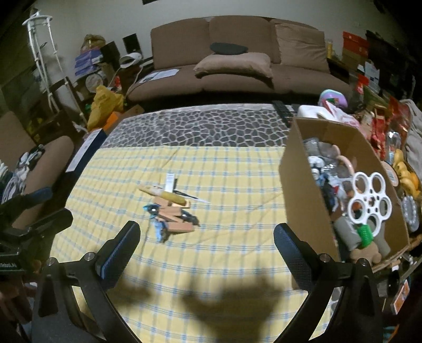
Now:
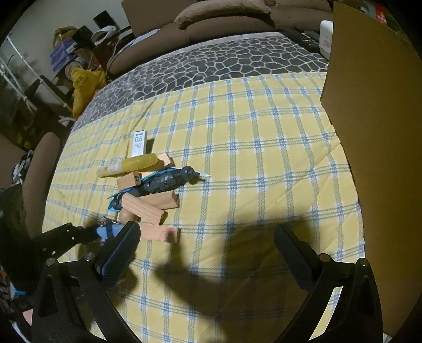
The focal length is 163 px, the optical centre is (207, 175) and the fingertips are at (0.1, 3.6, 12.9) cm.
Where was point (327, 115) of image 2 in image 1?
[279, 177]
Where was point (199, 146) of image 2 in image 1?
[205, 186]
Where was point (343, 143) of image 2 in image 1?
[284, 193]
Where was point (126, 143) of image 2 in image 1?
[159, 175]
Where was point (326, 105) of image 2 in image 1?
[281, 171]
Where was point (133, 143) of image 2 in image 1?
[166, 179]
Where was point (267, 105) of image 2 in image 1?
[246, 169]
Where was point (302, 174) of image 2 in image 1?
[256, 207]
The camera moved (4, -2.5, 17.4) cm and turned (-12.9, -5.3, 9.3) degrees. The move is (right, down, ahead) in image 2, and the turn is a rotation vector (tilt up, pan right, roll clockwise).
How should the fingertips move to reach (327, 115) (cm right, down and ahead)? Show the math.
Match in image 1: (279, 177)
Lens distortion: too large to triangulate
Depth by eye ≈ 16.2 cm
Right of the camera ≈ 16.1 cm
Down from the camera ≈ -8.1 cm
From the fingertips = (right, down, depth) − fingertips = (16.1, -8.1, 16.2) − (0.1, 3.6, 12.9) = (16.0, -11.7, 3.3) cm
Between the fingers? no
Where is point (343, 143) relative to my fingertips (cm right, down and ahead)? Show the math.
Match in image 1: (284, 193)
Lens distortion: too large to triangulate
Depth by eye ≈ 13.8 cm
Right of the camera ≈ 15.9 cm
Down from the camera ≈ -3.8 cm
From the fingertips = (right, down, depth) − fingertips = (15.9, -3.8, 13.8) − (0.1, 3.6, 12.9) = (15.8, -7.4, 0.9) cm
Between the fingers? no
